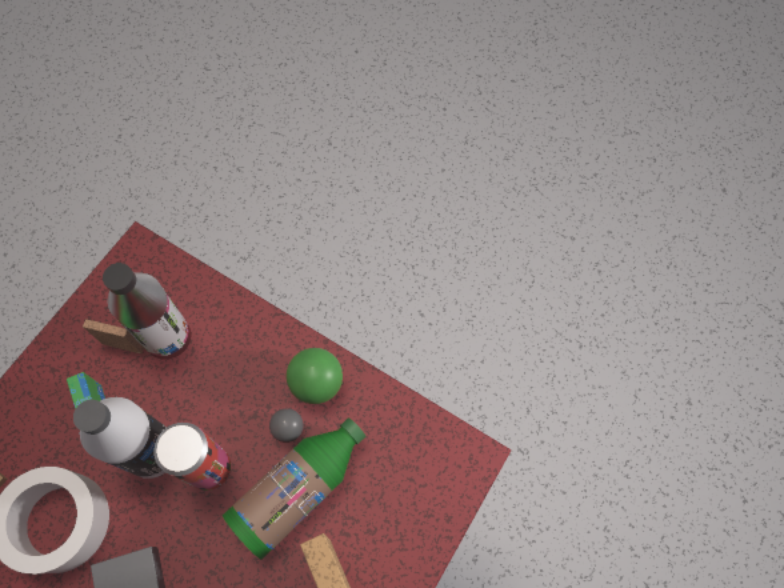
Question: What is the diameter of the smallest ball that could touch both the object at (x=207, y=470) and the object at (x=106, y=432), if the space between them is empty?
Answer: 14mm

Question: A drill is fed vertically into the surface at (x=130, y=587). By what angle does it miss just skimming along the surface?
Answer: 90°

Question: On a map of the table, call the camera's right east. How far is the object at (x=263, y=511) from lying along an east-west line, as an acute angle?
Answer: 45°

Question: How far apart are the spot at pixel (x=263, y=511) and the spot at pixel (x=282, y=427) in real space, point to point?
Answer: 99mm

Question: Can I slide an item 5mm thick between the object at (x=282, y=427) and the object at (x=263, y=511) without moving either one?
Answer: yes

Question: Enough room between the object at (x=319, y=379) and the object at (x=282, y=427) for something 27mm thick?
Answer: no

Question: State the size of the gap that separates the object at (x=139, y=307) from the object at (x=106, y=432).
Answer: 82mm

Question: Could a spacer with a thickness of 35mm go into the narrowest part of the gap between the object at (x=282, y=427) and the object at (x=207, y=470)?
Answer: yes

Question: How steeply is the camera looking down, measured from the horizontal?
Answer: 67°

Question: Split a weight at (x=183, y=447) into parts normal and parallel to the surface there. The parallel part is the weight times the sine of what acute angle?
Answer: 0°

